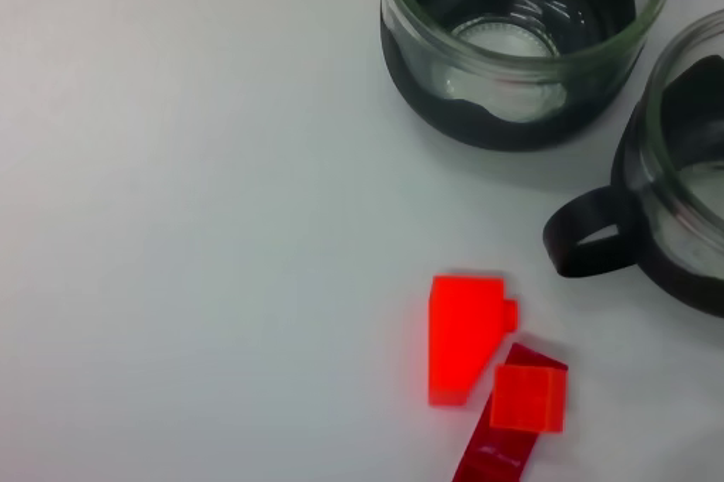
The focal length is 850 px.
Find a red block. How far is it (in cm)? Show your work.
Location: (473, 314)
Edges: (473, 277), (473, 386)
Size in the image = 386 - 277 = 109 px
True size: about 3.1 cm
Depth = focal length * true size / size in the image = 850 * 3.1 / 109 = 24.2 cm
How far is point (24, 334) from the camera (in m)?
0.235
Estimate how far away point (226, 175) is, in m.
0.258
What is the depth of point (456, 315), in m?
0.229
